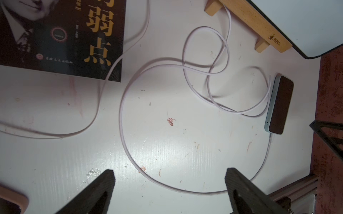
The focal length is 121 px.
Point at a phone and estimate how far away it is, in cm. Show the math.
Position in the image: (280, 105)
Edge pixels: (273, 133), (285, 77)
Span in the image = √((285 - 273)² + (133 - 77)²) = 57 px
Actual span ≈ 14.8 cm
Distance = focal length · actual span / span in the image = 121 · 14.8 / 57 = 31.4 cm
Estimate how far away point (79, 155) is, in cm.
17.2
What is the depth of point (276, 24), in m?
0.226
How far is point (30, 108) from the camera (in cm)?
14.9
